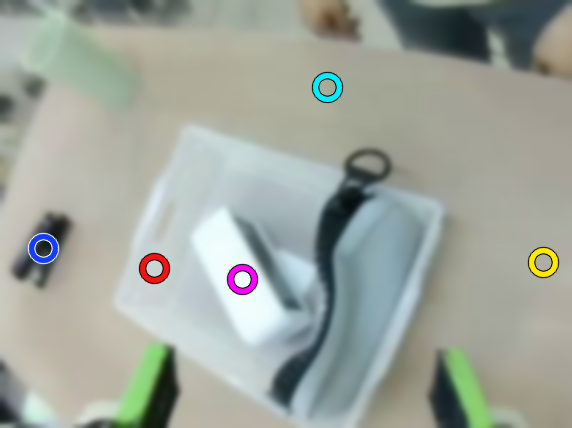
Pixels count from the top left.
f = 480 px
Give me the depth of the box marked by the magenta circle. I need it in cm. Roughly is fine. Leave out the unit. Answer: 43
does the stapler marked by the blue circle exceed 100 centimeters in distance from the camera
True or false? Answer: false
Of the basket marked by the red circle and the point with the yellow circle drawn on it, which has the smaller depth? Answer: point with the yellow circle drawn on it
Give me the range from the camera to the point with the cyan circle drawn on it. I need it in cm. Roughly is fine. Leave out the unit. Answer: 52
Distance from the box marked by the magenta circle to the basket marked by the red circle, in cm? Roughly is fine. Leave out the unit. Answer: 14
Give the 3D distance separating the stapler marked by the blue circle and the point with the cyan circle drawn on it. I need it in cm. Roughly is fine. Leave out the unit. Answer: 47
